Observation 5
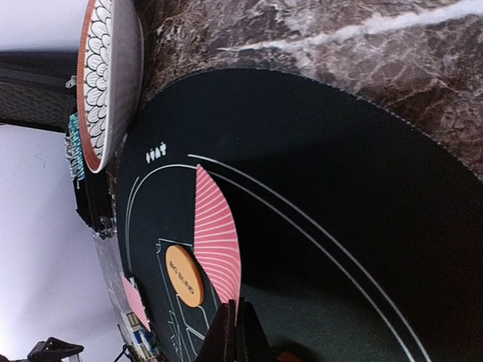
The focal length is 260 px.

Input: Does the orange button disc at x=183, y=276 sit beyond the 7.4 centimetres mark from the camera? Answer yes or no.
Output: Yes
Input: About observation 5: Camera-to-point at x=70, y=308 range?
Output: Looks like 63.8 centimetres.
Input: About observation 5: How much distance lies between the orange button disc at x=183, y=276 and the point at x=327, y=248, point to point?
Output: Somewhere around 12.0 centimetres.
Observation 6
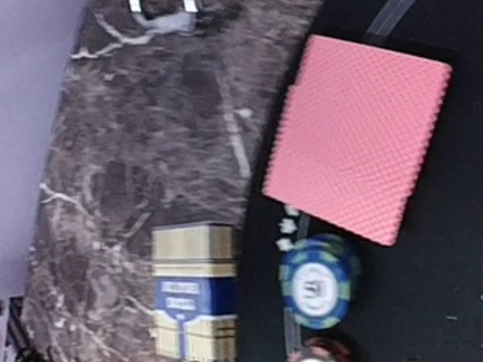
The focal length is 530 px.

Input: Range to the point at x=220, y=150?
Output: 35.6 centimetres.
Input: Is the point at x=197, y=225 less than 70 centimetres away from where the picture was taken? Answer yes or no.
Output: Yes
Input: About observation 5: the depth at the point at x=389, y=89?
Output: Depth: 6.3 centimetres.
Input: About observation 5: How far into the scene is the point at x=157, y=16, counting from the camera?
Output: Maybe 16.6 centimetres.
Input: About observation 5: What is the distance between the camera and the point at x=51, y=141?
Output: Somewhere near 62.6 centimetres.
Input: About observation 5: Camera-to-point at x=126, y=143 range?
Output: It's 24.3 centimetres away.
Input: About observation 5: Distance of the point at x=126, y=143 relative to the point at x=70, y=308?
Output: Approximately 72.0 centimetres.
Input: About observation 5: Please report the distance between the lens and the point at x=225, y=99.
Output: I'd say 11.7 centimetres.
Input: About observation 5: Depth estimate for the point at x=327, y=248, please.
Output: 8.6 centimetres from the camera.
